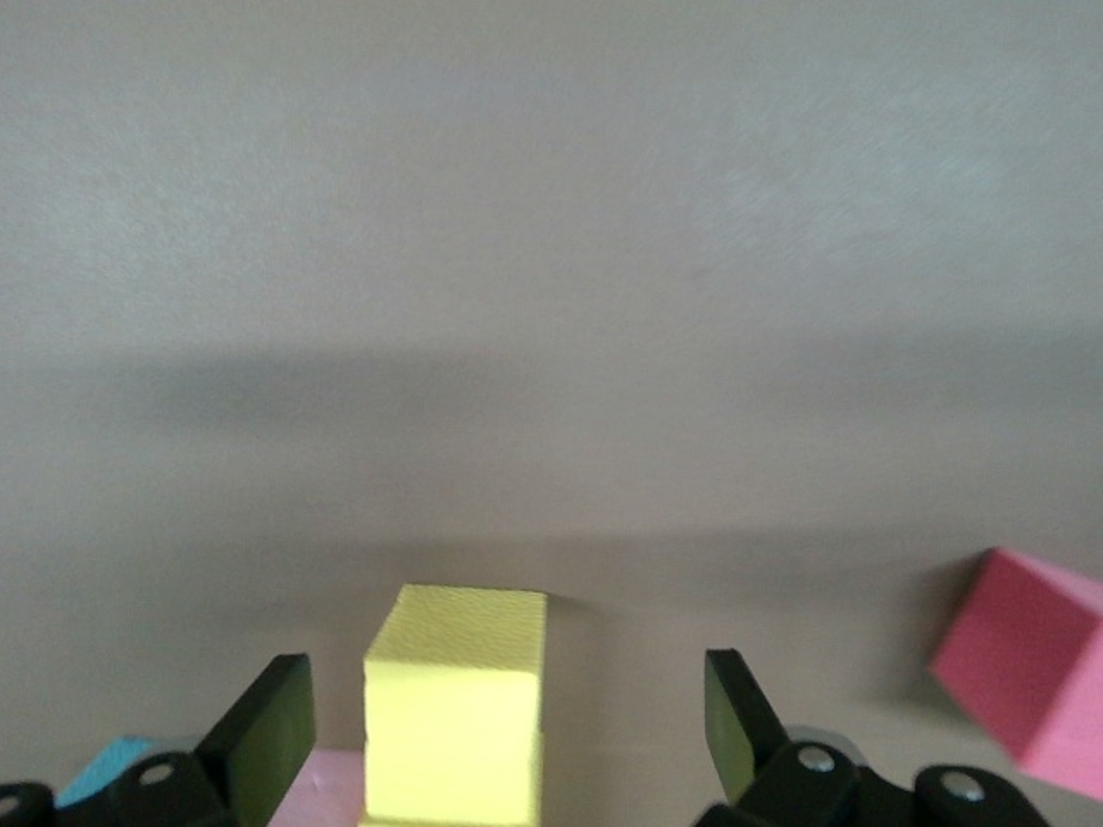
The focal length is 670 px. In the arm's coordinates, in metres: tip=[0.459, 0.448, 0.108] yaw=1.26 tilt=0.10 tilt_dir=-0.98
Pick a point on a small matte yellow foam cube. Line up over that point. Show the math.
Small matte yellow foam cube: at (454, 664)
Where the gripper would land: (543, 511)
Gap right in the picture ≈ -0.024 m
Gap up in the picture ≈ -0.029 m
Picture right, in the arm's axes = (cos(yaw), sin(yaw)) = (cos(1.26), sin(1.26)) = (0.306, 0.952)
Picture up, in the arm's axes = (-sin(yaw), cos(yaw)) = (-0.952, 0.306)
Move = gap right × picture right + gap up × picture up = -0.024 × (0.306, 0.952) + (-0.029) × (-0.952, 0.306) = (0.020, -0.032) m
New position = tip + move = (0.459, 0.448) + (0.020, -0.032) = (0.479, 0.416) m
Length of the move = √(0.020² + (-0.032)²) = 0.038 m
Lined up already (within 0.02 m)? 0.038 ≥ 0.02, so no
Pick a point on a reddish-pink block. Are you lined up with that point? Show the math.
Reddish-pink block: at (1021, 653)
Where the gripper would land: (543, 511)
Gap right in the picture ≈ 0.174 m
Gap up in the picture ≈ -0.041 m
Picture right, in the arm's axes = (cos(yaw), sin(yaw)) = (cos(1.26), sin(1.26)) = (0.306, 0.952)
Picture up, in the arm's axes = (-sin(yaw), cos(yaw)) = (-0.952, 0.306)
Move = gap right × picture right + gap up × picture up = 0.174 × (0.306, 0.952) + (-0.041) × (-0.952, 0.306) = (0.092, 0.153) m
New position = tip + move = (0.459, 0.448) + (0.092, 0.153) = (0.551, 0.601) m
Length of the move = √(0.092² + 0.153²) = 0.179 m
Lined up (within 0.02 m)? 0.179 ≥ 0.02, so no
